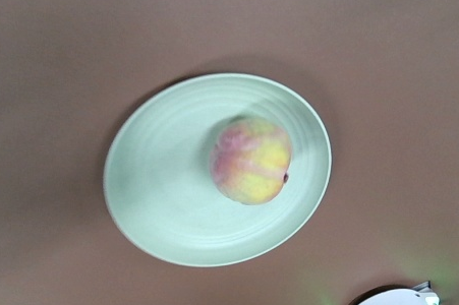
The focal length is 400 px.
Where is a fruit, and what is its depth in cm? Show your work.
Pixel: (251, 154)
Edges: (233, 200), (269, 122)
Span in the image = √((269 - 233)² + (200 - 122)²) = 86 px
Actual span ≈ 7.4 cm
Distance = focal length × actual span / span in the image = 400 × 7.4 / 86 = 34.4 cm
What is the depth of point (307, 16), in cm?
33.5
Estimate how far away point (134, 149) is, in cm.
36.2
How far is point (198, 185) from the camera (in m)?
0.406
